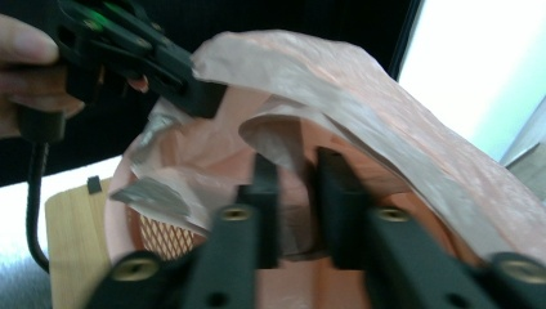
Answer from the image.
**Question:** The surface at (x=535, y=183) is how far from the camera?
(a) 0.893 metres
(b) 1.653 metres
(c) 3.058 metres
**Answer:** b

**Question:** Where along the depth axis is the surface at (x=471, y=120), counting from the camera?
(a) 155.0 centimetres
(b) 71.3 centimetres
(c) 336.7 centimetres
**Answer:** a

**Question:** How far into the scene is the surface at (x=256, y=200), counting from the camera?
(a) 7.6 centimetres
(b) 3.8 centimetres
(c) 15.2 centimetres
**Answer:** a

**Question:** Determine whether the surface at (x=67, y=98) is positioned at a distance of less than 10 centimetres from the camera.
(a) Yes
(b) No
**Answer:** b

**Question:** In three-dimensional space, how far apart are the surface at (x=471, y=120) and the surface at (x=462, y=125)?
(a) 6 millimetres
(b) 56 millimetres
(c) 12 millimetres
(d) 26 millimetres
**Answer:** b

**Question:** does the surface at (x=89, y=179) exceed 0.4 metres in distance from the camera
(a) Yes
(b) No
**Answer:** a

